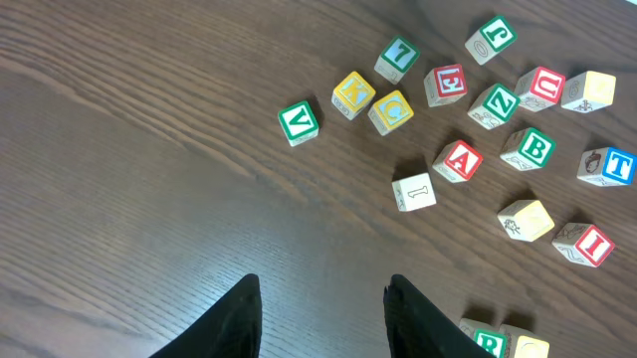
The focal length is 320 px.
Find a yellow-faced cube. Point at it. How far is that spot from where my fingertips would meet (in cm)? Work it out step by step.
Where the fingertips would meet: pixel (317, 293), depth ≈ 9.5 cm
Yellow-faced cube: pixel (390, 113), depth ≈ 30.6 cm
Forward = object depth - fingertip depth = 30.6 - 9.5 = 21.1 cm
Right of the fingertips ≈ 6.7 cm
Down from the fingertips ≈ -9.6 cm
Straight-line distance = √(forward² + right² + down²) = √(21.1² + 6.7² + (-9.6)²) = 24.1 cm
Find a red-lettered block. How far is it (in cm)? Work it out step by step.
Pixel: (459, 160)
Opposite edges: (446, 178), (469, 146)
Apparent span = √((469 - 446)² + (178 - 146)²) = 39 px
True span ≈ 3.8 cm
Depth = focal length × true span / apparent span = 320 × 3.8 / 39 = 31.2 cm
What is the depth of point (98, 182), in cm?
32.0
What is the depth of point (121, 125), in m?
0.33
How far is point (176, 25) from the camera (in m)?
0.34
